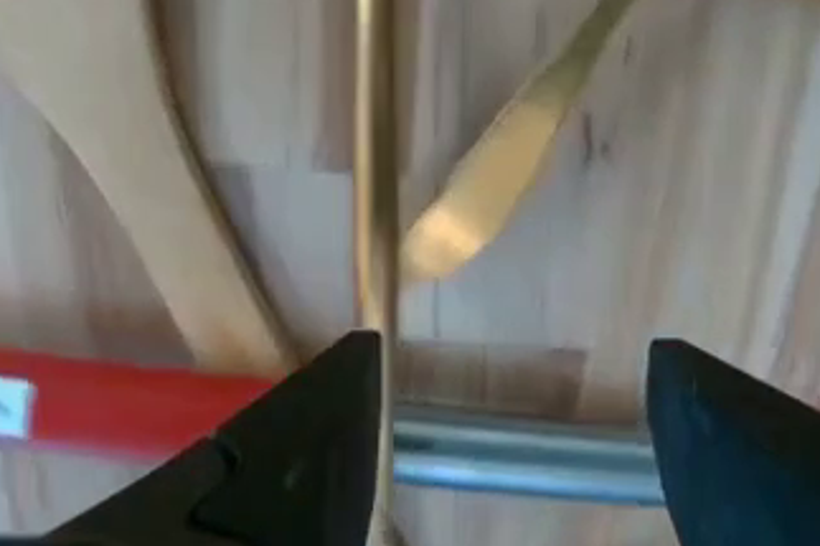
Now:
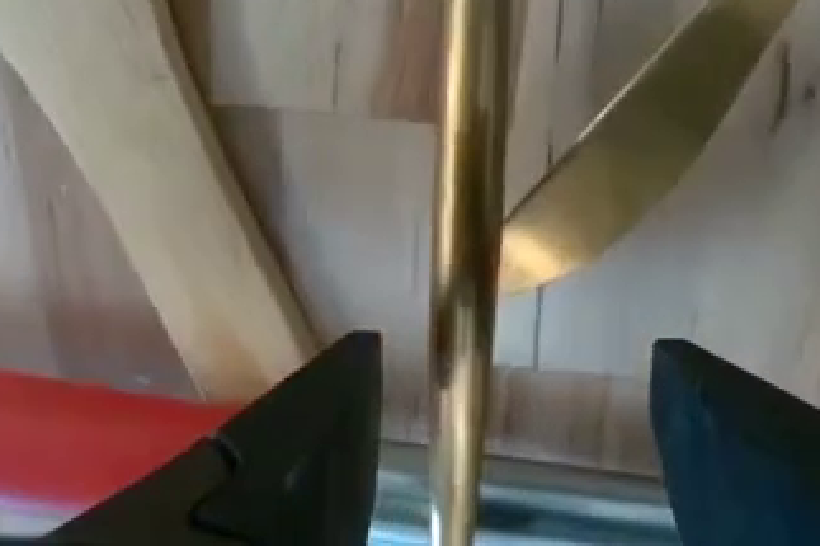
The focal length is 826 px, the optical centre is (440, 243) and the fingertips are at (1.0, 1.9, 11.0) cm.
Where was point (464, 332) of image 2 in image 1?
[379, 312]
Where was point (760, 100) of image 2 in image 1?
[573, 151]
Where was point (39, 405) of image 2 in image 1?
[89, 377]
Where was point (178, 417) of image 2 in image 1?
[188, 382]
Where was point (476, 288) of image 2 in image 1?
[385, 283]
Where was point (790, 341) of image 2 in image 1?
[614, 309]
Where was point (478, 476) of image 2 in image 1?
[394, 409]
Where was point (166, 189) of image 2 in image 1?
[173, 224]
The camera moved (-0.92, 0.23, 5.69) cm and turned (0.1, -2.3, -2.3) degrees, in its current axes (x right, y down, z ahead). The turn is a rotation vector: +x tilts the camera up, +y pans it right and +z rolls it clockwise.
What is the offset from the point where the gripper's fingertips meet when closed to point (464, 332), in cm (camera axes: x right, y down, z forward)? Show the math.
In image 1: (379, 312)
Lens distortion: small
Without the rotation = (379, 312) rotated by (-0.1, 2.3, 2.3) degrees = (410, 311)
Shift in x = 410 - 464 = -54 px
Pixels from centre = 410 - 440 = -30 px
Depth = (focal length · move right - pixels from centre · move ahead) / shift = (826 · (-0.92) - (-30) · 5.69) / (-54) = (-759.92 - (-170.7)) / (-54) = -589.22 / (-54) = 10.9 cm
Right of the camera = (x - centre x) · depth / focal length = (464 - 440) · 10.9 / 826 = 0.3 cm
Down from the camera = (y - centre y) · depth / focal length = (332 - 243) · 10.9 / 826 = 1.2 cm
From the fingertips = (right, down, depth) - fingertips = (0.3, 1.2, 10.9) - (1.0, 1.9, 11.0) = (-0.7, -0.7, -0.1) cm
Would closing now pinch that exact spot? yes
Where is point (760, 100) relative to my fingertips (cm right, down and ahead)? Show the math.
In image 1: (573, 151)
Lens distortion: small
Without the rotation = (573, 151) rotated by (-0.1, 2.3, 2.3) degrees = (611, 158)
Shift in x = 611 - 760 = -149 px
Pixels from centre = 611 - 440 = 171 px
Depth = (focal length · move right - pixels from centre · move ahead) / shift = (826 · (-0.92) - 171 · 5.69) / (-149) = (-759.92 - 972.99) / (-149) = -1732.91 / (-149) = 11.6 cm
Right of the camera = (x - centre x) · depth / focal length = (760 - 440) · 11.6 / 826 = 4.5 cm
Down from the camera = (y - centre y) · depth / focal length = (100 - 243) · 11.6 / 826 = -2.0 cm
From the fingertips = (right, down, depth) - fingertips = (4.5, -2.0, 11.6) - (1.0, 1.9, 11.0) = (3.5, -3.9, 0.6) cm
Would closing now pinch that exact spot? no
